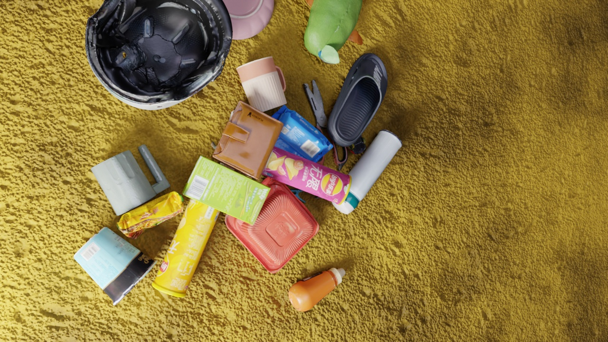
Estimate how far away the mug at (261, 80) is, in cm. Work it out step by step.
Edges: (255, 60), (272, 109)
Real size across the view ~ 11.4 cm
Size in the image = sqrt((272 - 255)**2 + (109 - 60)**2) = 52 px
Focal length ~ 440 px
Distance = focal length * real size / size in the image = 440 * 11.4 / 52 = 96.5 cm
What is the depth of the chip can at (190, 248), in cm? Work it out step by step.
Edges: (204, 204), (167, 294)
Real size across the view ~ 20.1 cm
Size in the image = sqrt((204 - 167)**2 + (294 - 204)**2) = 97 px
Distance = focal length * real size / size in the image = 440 * 20.1 / 97 = 91.2 cm
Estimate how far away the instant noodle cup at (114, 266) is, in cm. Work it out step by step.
Edges: (90, 238), (136, 284)
Real size across the view ~ 12.5 cm
Size in the image = sqrt((136 - 90)**2 + (284 - 238)**2) = 65 px
Distance = focal length * real size / size in the image = 440 * 12.5 / 65 = 84.6 cm
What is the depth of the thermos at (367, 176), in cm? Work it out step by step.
Edges: (393, 134), (337, 210)
Real size across the view ~ 23.0 cm
Size in the image = sqrt((393 - 337)**2 + (210 - 134)**2) = 94 px
Distance = focal length * real size / size in the image = 440 * 23.0 / 94 = 107.7 cm
